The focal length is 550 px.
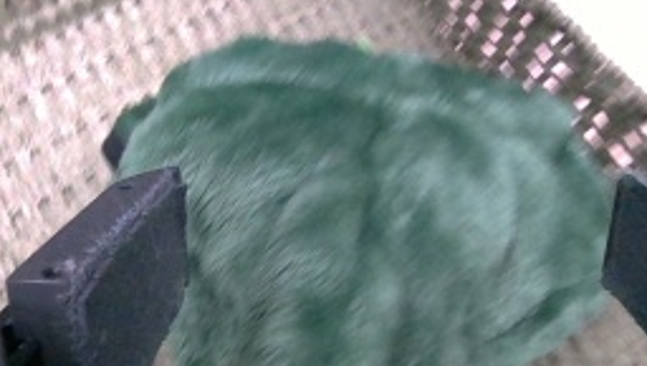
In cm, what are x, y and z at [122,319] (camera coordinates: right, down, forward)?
(-2.7, 1.8, 7.5)

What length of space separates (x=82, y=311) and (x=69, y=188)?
183mm

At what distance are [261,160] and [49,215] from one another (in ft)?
0.429

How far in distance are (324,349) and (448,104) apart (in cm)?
7.3

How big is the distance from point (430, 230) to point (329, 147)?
0.108ft

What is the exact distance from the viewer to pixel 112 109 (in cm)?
24.3

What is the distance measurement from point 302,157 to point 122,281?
70mm

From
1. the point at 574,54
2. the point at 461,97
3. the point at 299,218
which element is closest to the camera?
the point at 299,218

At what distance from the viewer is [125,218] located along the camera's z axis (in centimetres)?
7.8

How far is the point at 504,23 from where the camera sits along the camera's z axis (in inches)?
8.07

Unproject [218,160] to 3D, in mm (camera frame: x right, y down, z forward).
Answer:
(-26, -6, 139)

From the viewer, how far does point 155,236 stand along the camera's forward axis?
0.085 m

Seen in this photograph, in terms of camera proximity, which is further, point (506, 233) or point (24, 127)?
point (24, 127)

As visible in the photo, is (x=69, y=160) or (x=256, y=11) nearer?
(x=69, y=160)

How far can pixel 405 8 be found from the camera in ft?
0.837

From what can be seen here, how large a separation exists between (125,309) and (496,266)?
9.5 centimetres

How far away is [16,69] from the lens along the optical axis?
0.252 metres

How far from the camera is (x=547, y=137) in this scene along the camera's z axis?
15.8cm

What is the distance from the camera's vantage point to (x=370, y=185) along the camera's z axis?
13.7 centimetres

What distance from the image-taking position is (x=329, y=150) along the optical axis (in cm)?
14.0

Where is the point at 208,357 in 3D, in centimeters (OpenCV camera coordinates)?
(-2.8, 4.3, 13.9)

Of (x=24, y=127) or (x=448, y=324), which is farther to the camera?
(x=24, y=127)

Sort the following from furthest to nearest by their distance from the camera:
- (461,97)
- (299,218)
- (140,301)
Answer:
(461,97)
(299,218)
(140,301)
